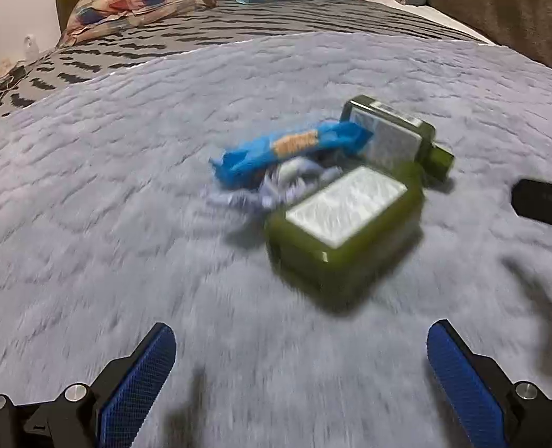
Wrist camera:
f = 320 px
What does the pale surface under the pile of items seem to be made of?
It seems to be made of soft, textured fabric.
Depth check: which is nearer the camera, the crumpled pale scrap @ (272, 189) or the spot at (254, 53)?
The crumpled pale scrap @ (272, 189).
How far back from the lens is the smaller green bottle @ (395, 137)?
19.2 cm.
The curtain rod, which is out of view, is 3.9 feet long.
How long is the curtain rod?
3.9 feet
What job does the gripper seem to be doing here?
It seems to be reaching toward a small pile of items, perhaps to pick them up.
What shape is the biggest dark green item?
It is a chunky, box-like block with rounded edges.
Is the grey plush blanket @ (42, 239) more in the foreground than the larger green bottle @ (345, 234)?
No.
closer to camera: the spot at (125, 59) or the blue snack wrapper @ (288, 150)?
The blue snack wrapper @ (288, 150).
